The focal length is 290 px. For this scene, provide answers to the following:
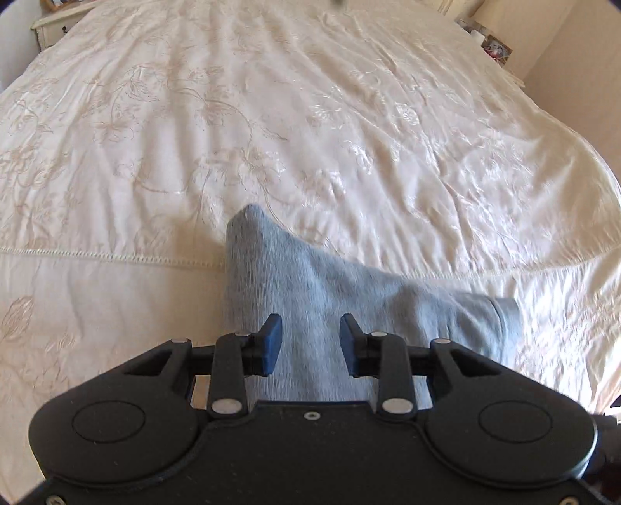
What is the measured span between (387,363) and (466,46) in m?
1.375

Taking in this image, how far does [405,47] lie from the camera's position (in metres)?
0.628

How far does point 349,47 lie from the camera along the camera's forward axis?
50.9cm

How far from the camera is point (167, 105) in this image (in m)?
0.292

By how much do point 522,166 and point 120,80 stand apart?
75.7 cm

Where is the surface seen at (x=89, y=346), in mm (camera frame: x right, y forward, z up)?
(-172, 168, -72)

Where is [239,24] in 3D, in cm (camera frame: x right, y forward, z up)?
(-15.5, 46.5, 49.2)

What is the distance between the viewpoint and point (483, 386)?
0.203 ft

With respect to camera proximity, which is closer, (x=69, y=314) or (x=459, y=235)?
(x=69, y=314)

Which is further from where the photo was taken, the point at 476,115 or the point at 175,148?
the point at 476,115

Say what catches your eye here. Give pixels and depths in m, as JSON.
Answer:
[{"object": "grey pants", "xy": [330, 295], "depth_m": 0.220}, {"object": "cream embroidered bedspread", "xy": [272, 136], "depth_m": 0.304}]

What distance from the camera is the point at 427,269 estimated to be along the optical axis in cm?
28.2

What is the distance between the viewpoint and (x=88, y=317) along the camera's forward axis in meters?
0.176

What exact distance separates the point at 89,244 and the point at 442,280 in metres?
0.346

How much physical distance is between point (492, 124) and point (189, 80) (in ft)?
2.057

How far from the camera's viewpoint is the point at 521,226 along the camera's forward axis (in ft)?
1.230

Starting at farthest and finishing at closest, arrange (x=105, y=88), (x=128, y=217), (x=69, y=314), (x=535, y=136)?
(x=535, y=136)
(x=105, y=88)
(x=128, y=217)
(x=69, y=314)

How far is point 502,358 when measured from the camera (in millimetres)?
235
